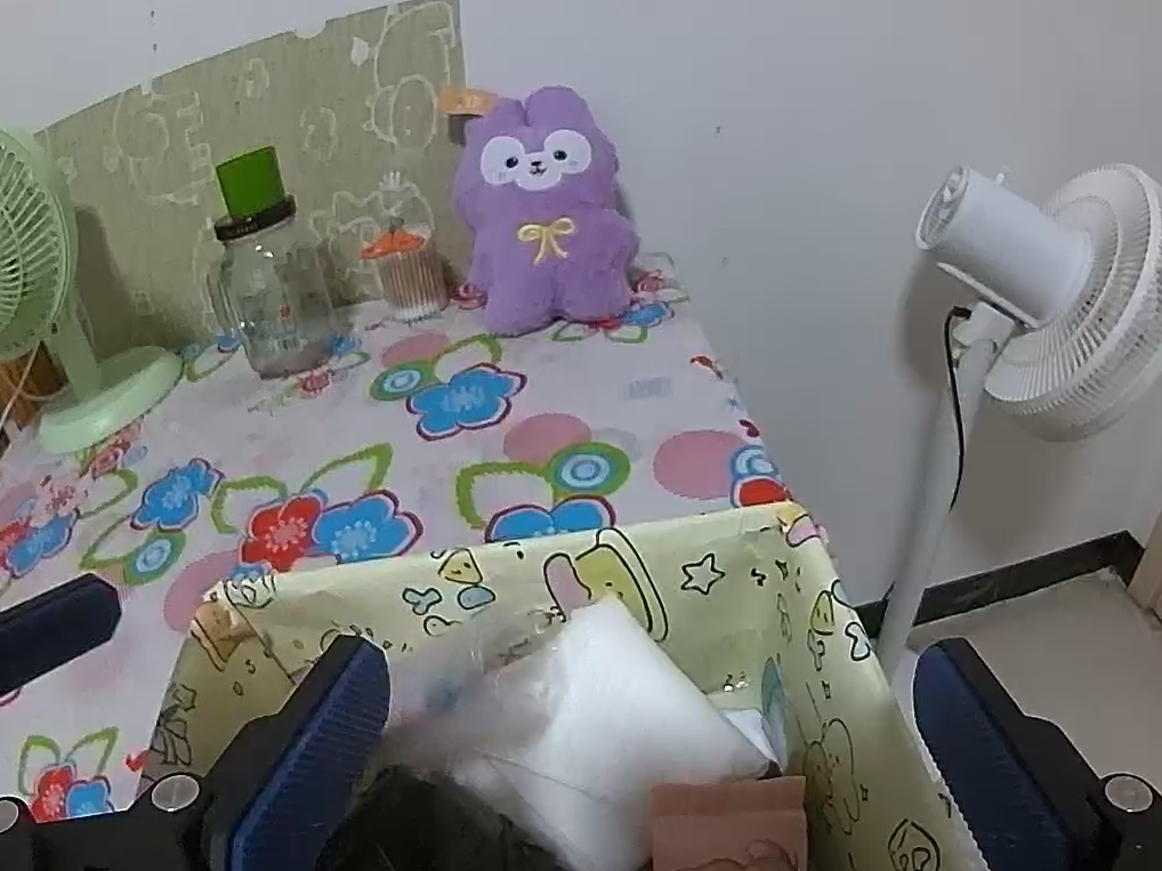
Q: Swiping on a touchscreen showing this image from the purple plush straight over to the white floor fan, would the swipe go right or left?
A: right
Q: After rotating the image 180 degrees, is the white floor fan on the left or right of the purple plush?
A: left
